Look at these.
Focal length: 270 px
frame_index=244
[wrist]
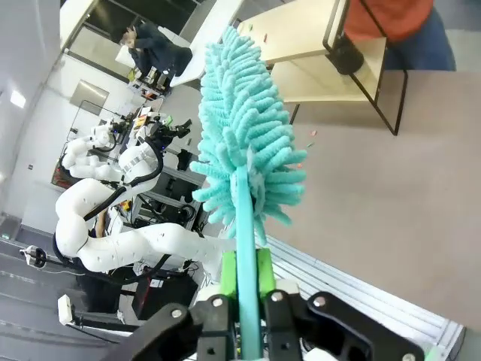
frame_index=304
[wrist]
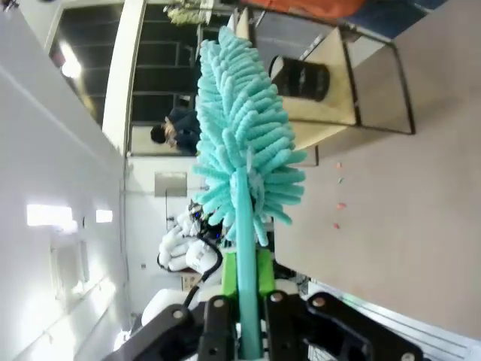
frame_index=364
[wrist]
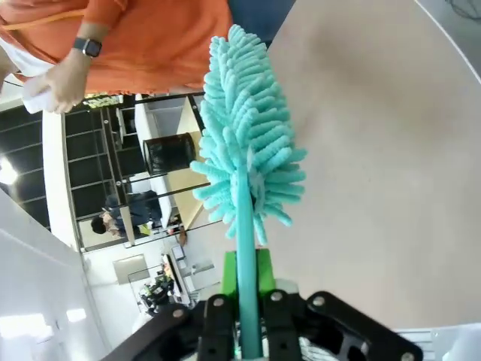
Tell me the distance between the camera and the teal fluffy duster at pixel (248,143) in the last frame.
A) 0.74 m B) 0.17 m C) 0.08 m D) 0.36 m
B)
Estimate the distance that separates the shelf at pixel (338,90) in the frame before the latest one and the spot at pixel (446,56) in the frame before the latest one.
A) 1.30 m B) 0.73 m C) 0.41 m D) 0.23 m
D)
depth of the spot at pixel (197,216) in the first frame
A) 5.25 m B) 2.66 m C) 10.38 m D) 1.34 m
B)
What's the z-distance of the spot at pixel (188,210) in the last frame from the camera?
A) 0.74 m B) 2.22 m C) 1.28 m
A)
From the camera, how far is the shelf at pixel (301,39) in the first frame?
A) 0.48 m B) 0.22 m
A)
